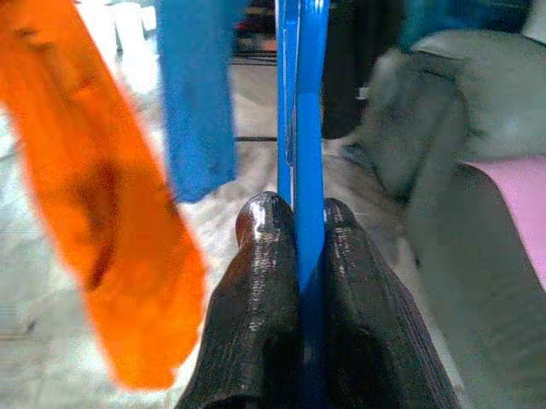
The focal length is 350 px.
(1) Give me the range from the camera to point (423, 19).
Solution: 89.6 cm.
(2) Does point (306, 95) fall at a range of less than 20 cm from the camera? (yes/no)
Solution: Yes.
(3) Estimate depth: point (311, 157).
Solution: 7.9 cm.
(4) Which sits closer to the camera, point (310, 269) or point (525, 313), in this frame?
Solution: Point (310, 269).
